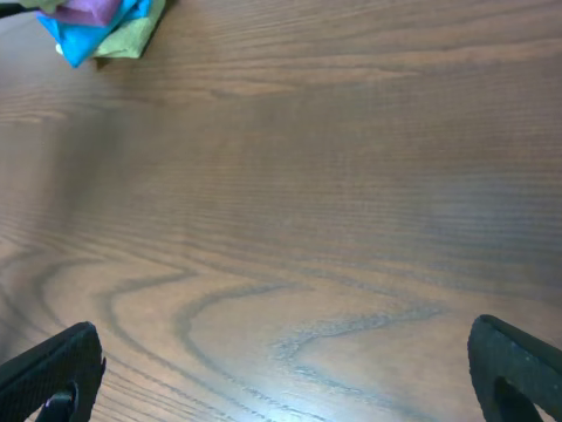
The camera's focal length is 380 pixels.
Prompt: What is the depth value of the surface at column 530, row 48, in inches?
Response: approx. 10.5 inches

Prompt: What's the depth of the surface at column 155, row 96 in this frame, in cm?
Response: approx. 43.6 centimeters

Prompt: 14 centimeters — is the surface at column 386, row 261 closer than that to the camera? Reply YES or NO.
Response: NO

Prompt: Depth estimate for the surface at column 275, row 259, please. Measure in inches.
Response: approx. 11.5 inches

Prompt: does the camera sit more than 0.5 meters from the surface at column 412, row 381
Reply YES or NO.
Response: NO

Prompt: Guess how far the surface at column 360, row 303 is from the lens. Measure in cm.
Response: approx. 25.3 centimeters

